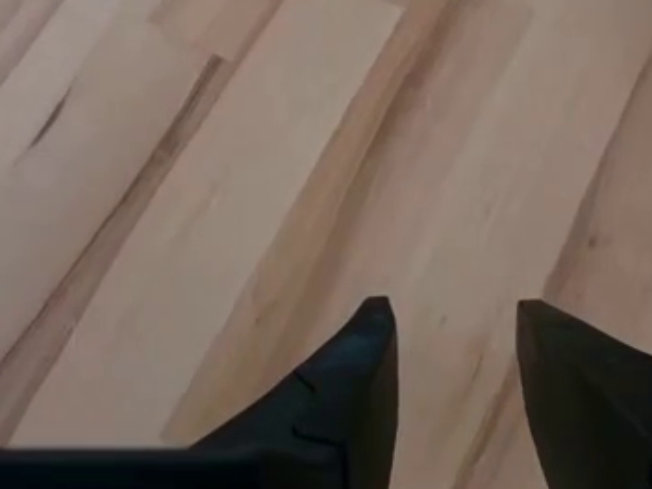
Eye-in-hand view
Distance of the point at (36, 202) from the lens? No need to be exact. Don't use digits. Two hundred twenty-four millimetres
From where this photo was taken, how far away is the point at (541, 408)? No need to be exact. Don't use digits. Ninety-one millimetres
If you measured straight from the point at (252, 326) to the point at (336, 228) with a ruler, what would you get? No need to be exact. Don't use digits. Forty-four millimetres
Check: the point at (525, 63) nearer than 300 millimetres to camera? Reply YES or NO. YES
